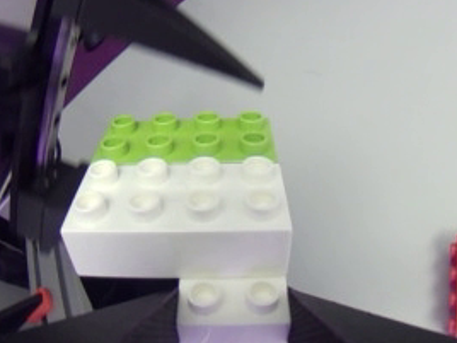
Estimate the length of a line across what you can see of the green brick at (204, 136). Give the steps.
Real span ≈ 6.1 cm
Opposite edges: (102, 138), (269, 135)
Apparent span = √((269 - 102)² + (138 - 135)²) = 167 px
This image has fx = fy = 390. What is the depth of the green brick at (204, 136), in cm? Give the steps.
Distance = focal length · real span / apparent span = 390 · 6.1 / 167 = 14.2 cm
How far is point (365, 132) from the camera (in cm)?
31.7
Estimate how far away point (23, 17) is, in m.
1.752
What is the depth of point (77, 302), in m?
0.339
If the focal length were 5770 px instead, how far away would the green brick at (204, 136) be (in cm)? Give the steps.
Distance = focal length · real span / apparent span = 5770 · 6.1 / 167 = 210.8 cm
